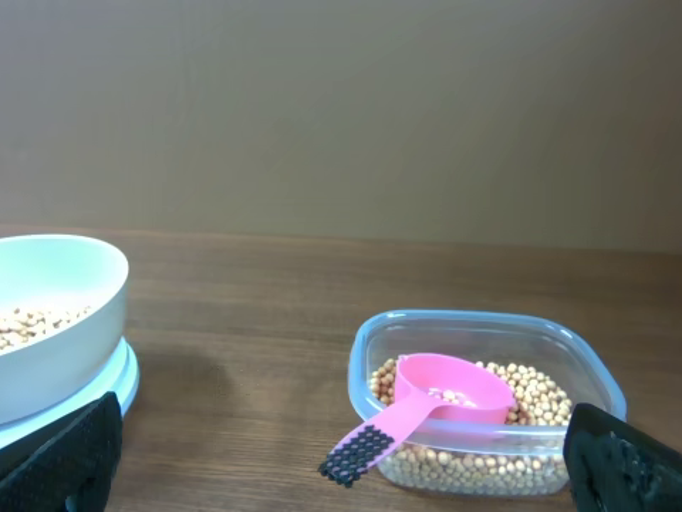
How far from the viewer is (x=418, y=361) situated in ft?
1.05

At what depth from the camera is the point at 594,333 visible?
45.0cm

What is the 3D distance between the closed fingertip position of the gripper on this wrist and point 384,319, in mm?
238

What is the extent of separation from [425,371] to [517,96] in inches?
15.13

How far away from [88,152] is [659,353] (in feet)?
2.26

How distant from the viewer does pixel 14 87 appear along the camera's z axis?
570 millimetres

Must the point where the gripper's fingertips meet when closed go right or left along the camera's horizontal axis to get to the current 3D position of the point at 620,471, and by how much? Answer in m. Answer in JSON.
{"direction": "right", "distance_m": 0.046}

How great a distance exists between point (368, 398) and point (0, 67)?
2.004 ft

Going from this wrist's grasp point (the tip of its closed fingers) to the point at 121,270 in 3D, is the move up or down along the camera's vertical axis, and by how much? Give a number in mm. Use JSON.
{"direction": "up", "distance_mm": 24}

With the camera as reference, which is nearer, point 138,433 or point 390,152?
point 138,433

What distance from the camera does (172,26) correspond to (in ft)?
1.74

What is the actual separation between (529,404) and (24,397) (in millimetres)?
312

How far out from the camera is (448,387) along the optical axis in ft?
1.07

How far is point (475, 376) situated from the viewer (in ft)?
1.04

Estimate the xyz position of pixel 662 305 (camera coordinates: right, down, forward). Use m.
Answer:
(0.355, 0.054, 0.501)

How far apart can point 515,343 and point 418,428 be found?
13.4 centimetres

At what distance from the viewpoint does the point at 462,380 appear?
32.3 cm

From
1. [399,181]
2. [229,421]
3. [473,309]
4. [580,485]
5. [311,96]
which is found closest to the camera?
[580,485]

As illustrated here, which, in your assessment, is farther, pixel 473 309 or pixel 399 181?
pixel 399 181

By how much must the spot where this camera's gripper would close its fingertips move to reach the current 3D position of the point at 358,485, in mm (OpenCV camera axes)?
(11, 111, 197)

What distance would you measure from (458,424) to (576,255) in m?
0.45

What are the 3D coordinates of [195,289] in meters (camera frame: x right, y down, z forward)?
(-0.158, 0.036, 0.504)

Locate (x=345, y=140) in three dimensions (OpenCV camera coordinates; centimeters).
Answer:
(0.7, -14.5, 57.9)

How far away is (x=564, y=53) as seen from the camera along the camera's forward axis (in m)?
0.52

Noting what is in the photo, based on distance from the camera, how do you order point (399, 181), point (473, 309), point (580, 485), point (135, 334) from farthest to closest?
point (399, 181) > point (473, 309) > point (135, 334) > point (580, 485)

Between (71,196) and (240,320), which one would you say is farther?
(71,196)

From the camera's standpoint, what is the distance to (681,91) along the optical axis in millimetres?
534
